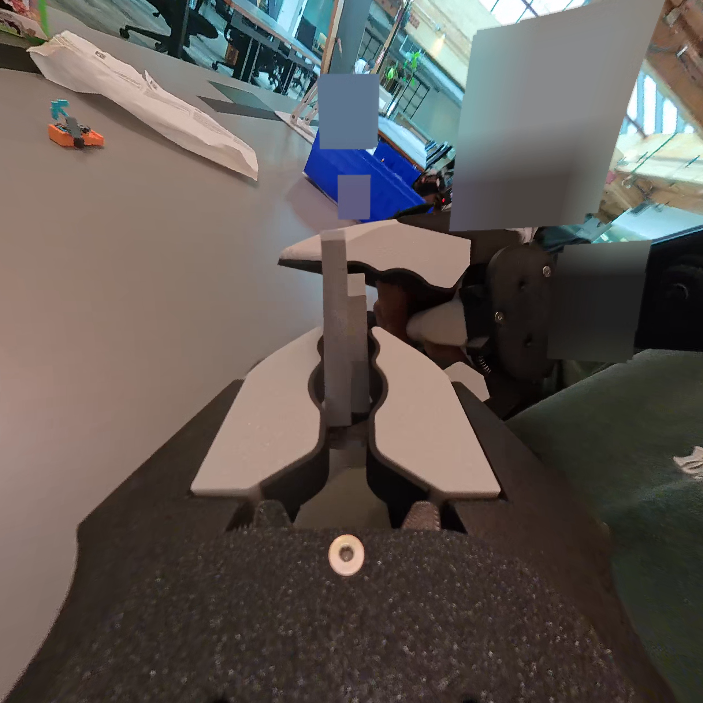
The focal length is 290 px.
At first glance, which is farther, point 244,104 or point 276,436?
point 244,104

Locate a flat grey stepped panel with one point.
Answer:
(334, 296)

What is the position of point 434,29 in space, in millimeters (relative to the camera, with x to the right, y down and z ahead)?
(1326, -5171, 4736)

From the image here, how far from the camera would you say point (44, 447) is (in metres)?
0.139

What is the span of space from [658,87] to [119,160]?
6023mm

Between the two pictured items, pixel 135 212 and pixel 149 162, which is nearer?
pixel 135 212

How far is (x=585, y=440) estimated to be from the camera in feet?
0.702

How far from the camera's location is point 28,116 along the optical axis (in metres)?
0.274

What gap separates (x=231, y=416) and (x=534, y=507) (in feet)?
0.242

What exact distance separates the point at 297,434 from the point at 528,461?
5.6cm

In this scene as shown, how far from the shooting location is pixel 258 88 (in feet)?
3.347

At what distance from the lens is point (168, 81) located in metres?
0.565

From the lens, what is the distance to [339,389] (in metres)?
0.091

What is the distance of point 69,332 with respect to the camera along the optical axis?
0.581ft

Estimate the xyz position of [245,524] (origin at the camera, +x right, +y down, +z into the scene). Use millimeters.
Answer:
(-22, 36, 62)

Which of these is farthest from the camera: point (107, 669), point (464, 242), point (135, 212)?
point (135, 212)

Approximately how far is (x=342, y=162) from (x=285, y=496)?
70.4 cm

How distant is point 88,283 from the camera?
0.203 m

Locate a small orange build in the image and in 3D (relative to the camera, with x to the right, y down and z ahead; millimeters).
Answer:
(74, 131), at (-251, -200, 267)
